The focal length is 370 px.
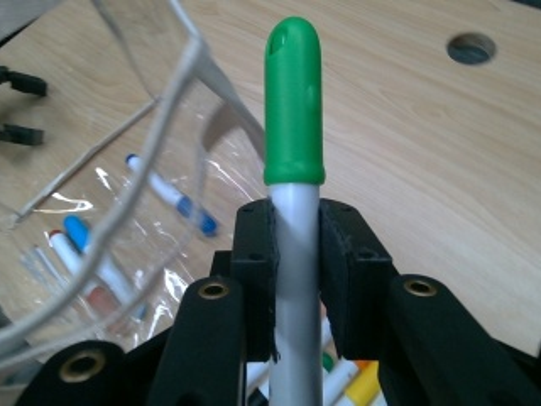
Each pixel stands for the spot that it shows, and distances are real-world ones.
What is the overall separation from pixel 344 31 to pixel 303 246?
1.365ft

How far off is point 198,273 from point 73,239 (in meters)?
0.132

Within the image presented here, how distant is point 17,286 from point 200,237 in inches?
7.43

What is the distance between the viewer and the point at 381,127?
374 millimetres

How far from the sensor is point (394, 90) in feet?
1.285

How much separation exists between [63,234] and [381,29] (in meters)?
0.417

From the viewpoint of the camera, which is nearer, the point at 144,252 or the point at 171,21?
the point at 144,252

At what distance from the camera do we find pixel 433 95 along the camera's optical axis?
1.252ft

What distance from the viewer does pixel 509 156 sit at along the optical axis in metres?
0.341

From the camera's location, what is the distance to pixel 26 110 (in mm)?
461

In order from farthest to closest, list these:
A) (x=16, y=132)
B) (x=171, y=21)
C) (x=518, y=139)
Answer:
(x=171, y=21) > (x=16, y=132) > (x=518, y=139)

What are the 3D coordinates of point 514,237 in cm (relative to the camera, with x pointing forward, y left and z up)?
(30.9, -20.3, -2.9)

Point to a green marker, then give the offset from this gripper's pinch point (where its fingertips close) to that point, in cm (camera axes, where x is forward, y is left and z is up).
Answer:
(293, 170), offset (-1.6, 0.1, 1.5)

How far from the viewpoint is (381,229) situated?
0.328 m

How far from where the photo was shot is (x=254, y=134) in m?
0.204

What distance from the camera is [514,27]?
40.5cm

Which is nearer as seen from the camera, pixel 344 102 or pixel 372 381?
pixel 372 381

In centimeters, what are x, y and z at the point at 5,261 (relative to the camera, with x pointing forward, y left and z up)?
(36.9, 27.1, -6.0)
